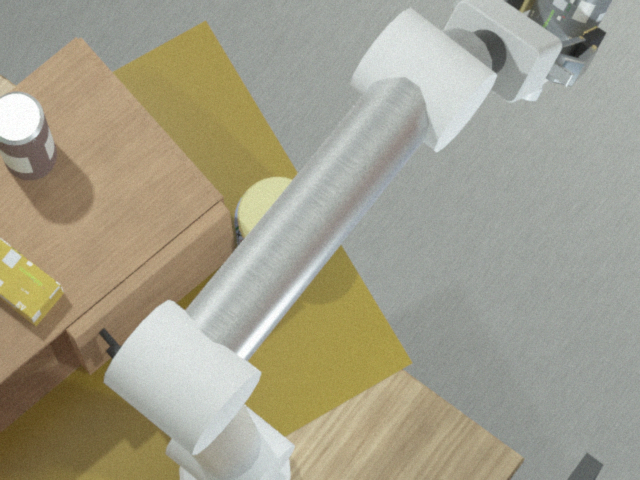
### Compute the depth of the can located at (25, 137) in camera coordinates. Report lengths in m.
roughly 2.60 m

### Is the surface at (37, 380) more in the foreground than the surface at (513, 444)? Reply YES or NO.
YES

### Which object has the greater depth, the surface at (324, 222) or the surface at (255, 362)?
the surface at (255, 362)

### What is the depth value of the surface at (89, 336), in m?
roughly 2.72 m

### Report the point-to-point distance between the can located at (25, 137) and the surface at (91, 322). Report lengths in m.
roughly 0.21 m

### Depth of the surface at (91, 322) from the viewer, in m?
roughly 2.69 m

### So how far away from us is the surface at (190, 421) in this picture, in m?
roughly 2.17 m

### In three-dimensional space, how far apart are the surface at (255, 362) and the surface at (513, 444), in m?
roughly 1.01 m

